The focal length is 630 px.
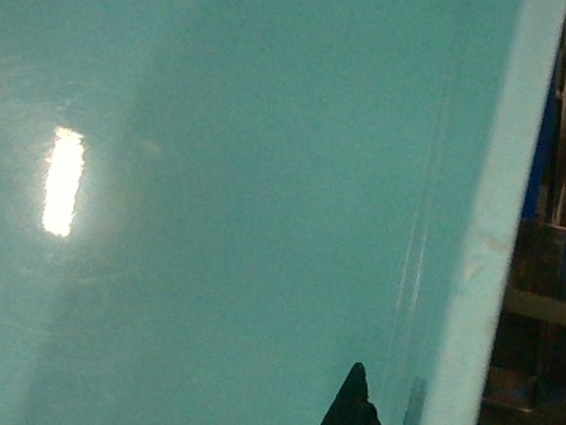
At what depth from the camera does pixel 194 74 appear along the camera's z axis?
169mm

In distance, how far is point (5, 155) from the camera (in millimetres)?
171

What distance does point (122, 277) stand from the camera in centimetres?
15.8

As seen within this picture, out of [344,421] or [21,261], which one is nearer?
[344,421]

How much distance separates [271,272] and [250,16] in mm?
69

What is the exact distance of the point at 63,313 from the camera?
15.8 cm

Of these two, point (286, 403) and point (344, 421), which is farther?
point (286, 403)

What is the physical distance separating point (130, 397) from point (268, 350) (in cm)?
3.4

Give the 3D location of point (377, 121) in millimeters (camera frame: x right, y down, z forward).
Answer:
(24, -23, 155)

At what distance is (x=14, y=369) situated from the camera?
15.7cm

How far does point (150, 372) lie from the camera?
0.15 metres

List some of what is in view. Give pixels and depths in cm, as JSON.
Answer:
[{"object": "bin", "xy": [144, 241], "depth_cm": 15.9}]

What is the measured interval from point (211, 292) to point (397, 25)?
8.2cm

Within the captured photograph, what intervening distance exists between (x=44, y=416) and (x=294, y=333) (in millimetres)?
63

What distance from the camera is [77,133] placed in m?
0.17

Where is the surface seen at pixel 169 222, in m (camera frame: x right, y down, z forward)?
(-0.028, 0.003, 0.160)

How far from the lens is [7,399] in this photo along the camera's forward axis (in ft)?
0.51
